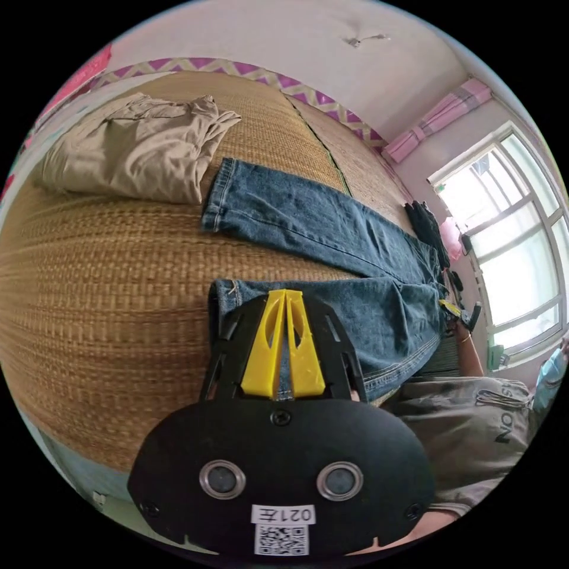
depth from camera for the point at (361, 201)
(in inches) 25.5 inches
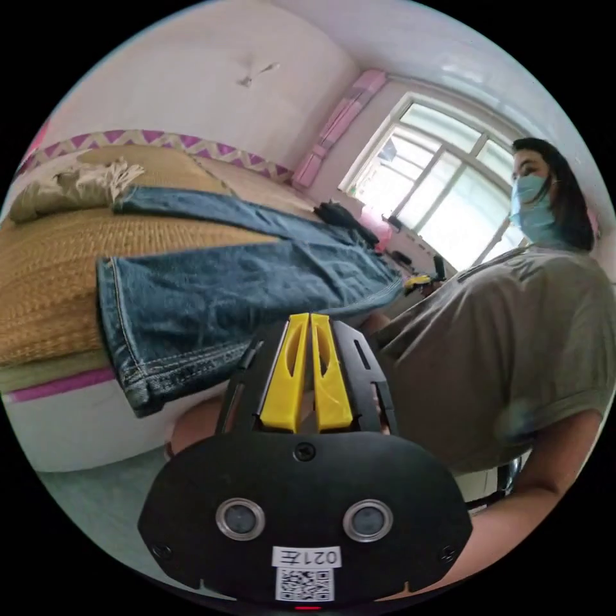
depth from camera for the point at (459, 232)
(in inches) 80.7 inches
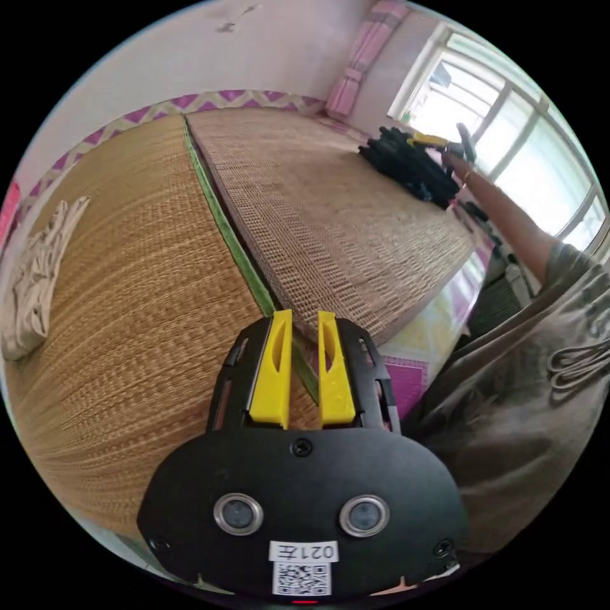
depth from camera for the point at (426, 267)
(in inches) 20.0 inches
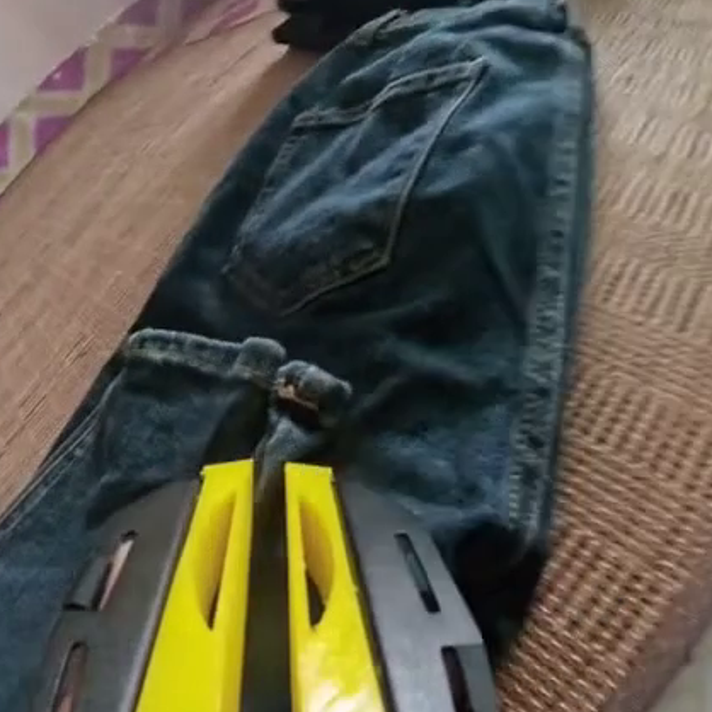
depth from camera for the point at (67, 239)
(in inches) 38.3 inches
